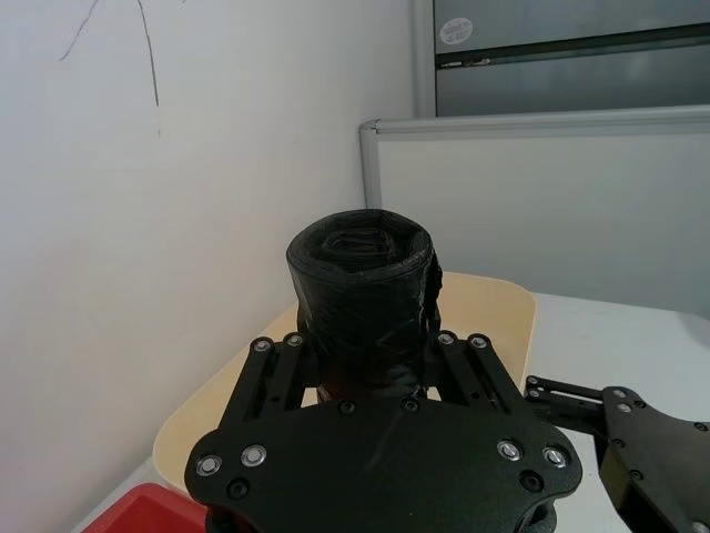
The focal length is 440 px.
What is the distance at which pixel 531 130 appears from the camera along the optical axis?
0.659 metres

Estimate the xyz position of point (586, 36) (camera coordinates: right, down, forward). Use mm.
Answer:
(420, -419, 782)

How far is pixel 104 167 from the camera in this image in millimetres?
363

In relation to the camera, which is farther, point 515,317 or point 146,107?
point 515,317

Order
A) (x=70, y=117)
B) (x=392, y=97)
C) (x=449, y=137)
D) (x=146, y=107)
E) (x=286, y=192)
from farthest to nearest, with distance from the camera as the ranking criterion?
(x=392, y=97), (x=449, y=137), (x=286, y=192), (x=146, y=107), (x=70, y=117)

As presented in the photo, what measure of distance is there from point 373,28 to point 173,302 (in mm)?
579

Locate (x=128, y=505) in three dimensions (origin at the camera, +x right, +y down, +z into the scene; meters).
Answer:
(-0.166, 0.175, 0.318)

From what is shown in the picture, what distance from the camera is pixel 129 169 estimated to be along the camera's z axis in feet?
1.256

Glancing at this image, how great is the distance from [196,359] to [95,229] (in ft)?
0.640

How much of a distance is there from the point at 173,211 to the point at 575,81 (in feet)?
2.522

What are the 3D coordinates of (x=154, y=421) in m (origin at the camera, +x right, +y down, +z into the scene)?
(-0.209, 0.161, 0.456)

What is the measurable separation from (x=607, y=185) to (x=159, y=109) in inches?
24.35

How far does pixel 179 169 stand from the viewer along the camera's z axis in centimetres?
42.9

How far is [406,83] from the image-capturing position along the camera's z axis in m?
0.920

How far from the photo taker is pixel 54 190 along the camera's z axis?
0.334m

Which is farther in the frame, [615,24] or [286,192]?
[615,24]

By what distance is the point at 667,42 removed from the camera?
0.744 meters

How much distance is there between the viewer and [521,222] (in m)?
0.731

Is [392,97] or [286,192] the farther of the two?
[392,97]

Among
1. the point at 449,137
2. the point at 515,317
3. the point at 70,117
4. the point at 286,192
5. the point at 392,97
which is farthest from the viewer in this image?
the point at 392,97

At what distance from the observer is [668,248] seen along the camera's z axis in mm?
660

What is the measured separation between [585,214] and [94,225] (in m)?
0.668

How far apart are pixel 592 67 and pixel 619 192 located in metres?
0.297
